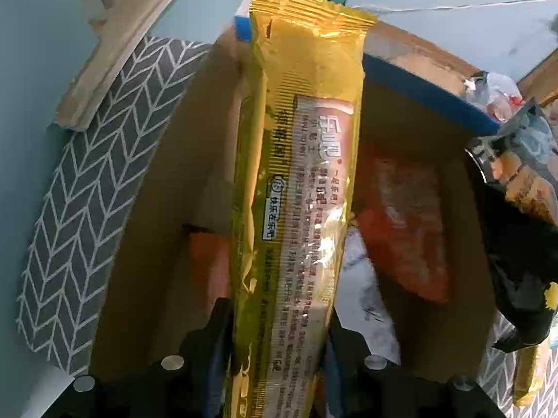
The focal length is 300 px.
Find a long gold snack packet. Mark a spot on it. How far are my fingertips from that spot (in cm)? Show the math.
Where the fingertips would meet: at (270, 308), depth ~ 13.1 cm
Long gold snack packet: at (298, 136), depth ~ 7.4 cm
Forward = object depth - fingertip depth = 7.4 - 13.1 = -5.7 cm
Right of the fingertips ~ 0.7 cm
Down from the fingertips ~ -5.9 cm
Straight-line distance = sqrt(forward**2 + right**2 + down**2) = sqrt((-5.7)**2 + 0.7**2 + (-5.9)**2) = 8.2 cm
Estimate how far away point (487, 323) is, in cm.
14.8
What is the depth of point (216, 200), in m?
0.255
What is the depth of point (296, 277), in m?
0.080
